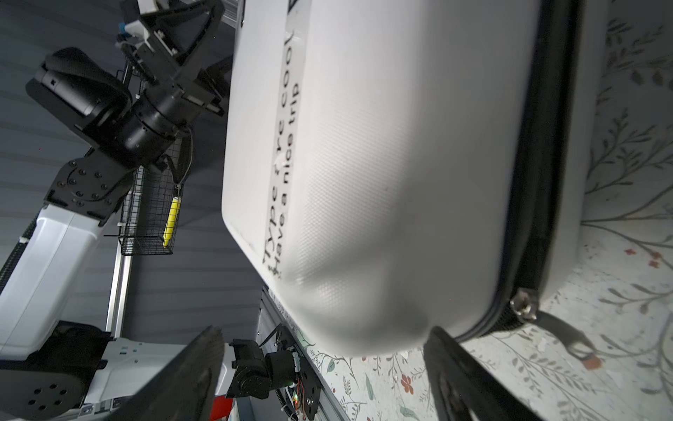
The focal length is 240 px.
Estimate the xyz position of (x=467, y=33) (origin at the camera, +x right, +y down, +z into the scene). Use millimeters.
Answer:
(45, -50, 73)

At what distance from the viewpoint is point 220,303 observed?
725 millimetres

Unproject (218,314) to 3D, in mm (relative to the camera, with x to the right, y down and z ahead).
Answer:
(-325, 315, 725)

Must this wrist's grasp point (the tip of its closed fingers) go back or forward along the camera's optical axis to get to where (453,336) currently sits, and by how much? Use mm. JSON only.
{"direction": "forward", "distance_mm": 18}

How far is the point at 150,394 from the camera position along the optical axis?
0.198 ft

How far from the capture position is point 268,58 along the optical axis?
136 mm

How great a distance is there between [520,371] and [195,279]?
72.7cm

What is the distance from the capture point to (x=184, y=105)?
288mm

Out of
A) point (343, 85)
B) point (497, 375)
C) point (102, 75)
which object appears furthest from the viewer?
point (102, 75)

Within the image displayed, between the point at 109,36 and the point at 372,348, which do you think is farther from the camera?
the point at 109,36

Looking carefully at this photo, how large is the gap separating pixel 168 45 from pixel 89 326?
40.0cm

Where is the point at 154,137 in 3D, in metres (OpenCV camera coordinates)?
(-0.214, -0.080, 0.298)

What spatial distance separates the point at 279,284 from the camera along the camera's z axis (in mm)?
103

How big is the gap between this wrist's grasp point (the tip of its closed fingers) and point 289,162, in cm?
7.0

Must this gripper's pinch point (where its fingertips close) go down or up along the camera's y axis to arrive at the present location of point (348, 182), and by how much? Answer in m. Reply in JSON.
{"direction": "up", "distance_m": 0.058}

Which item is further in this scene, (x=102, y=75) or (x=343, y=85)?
(x=102, y=75)

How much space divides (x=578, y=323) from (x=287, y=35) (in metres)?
0.259

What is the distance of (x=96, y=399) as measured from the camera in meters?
0.321

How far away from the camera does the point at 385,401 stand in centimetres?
30.4

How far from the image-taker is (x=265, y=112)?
0.446 feet

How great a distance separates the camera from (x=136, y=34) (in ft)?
0.885

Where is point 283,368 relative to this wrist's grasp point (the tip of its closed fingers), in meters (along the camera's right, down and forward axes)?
(-0.081, 0.259, 0.383)

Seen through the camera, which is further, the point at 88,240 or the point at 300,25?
the point at 88,240

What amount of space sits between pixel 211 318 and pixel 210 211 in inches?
12.12

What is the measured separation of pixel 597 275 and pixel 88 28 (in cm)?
89.5

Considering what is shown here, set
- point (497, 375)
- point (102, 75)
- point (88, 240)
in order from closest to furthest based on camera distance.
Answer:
point (497, 375), point (102, 75), point (88, 240)

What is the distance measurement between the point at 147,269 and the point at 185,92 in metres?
0.552
